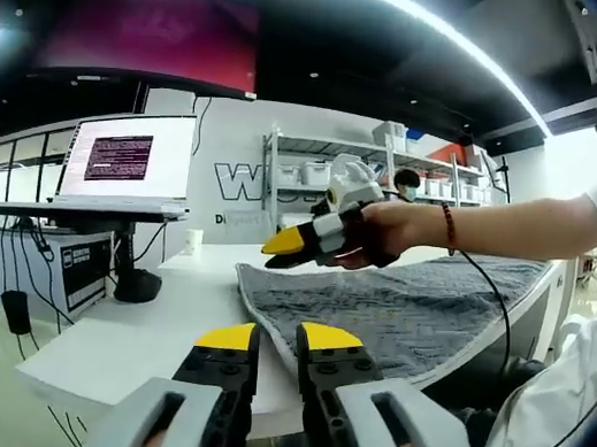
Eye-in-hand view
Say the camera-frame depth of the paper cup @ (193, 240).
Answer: Roughly 0.73 m.
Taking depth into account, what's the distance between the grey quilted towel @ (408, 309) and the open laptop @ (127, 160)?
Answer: roughly 0.58 m
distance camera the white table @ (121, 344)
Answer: It's roughly 0.14 m from the lens.
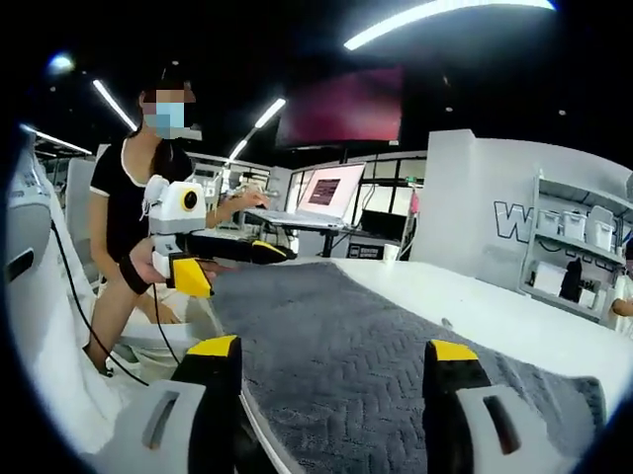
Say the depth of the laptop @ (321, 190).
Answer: Roughly 0.84 m.
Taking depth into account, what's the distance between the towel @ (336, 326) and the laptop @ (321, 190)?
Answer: roughly 0.67 m
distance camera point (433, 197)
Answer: It's roughly 2.56 m from the lens.
